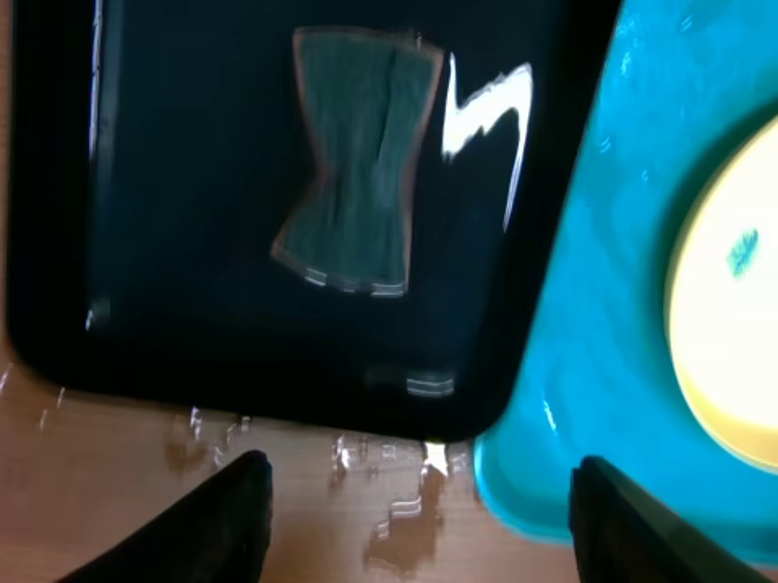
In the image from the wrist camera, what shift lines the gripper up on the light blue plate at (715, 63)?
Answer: right: 0.121 meters; up: 0.062 meters
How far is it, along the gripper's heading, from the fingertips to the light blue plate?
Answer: 0.164 meters
